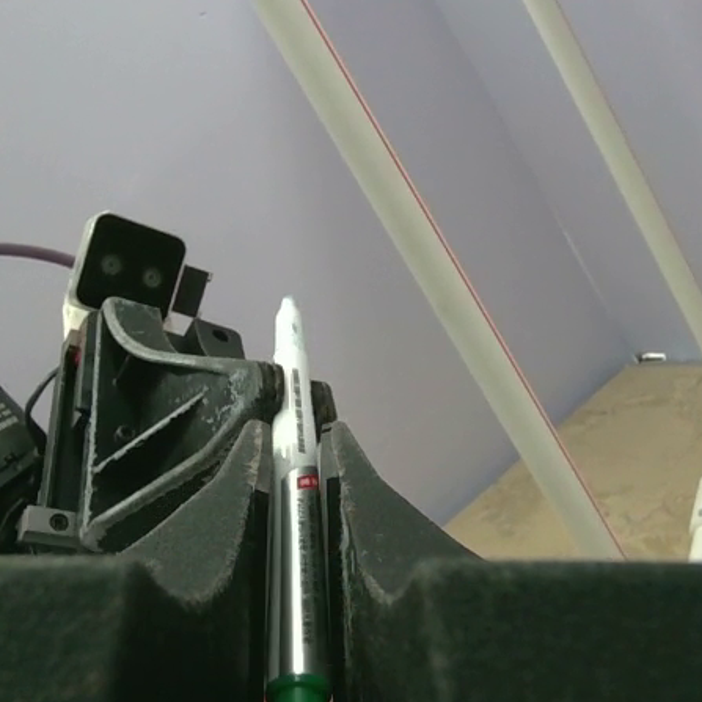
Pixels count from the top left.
whats the distance gripper tips -> the marker at pixel x=297, y=581
Options: 5.2 centimetres | 8.0 centimetres
=> 5.2 centimetres
